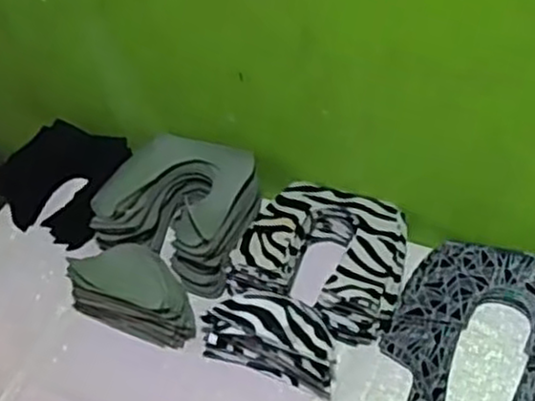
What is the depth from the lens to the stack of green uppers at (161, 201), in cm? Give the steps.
Edge pixels: (108, 179), (241, 237)
True span across the line of sight ~ 15.4 cm
Apparent span = sqrt((241 - 108)**2 + (237 - 179)**2) = 145 px
Focal length ~ 730 px
Distance = focal length * true span / apparent span = 730 * 15.4 / 145 = 77.5 cm
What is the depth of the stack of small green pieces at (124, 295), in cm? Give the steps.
Edge pixels: (67, 260), (193, 314)
True span across the line of sight ~ 13.2 cm
Apparent span = sqrt((193 - 67)**2 + (314 - 260)**2) = 137 px
Distance = focal length * true span / apparent span = 730 * 13.2 / 137 = 70.3 cm
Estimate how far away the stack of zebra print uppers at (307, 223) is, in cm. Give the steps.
Edge pixels: (246, 229), (399, 297)
True span across the line of sight ~ 16.6 cm
Apparent span = sqrt((399 - 246)**2 + (297 - 229)**2) = 167 px
Distance = focal length * true span / apparent span = 730 * 16.6 / 167 = 72.6 cm
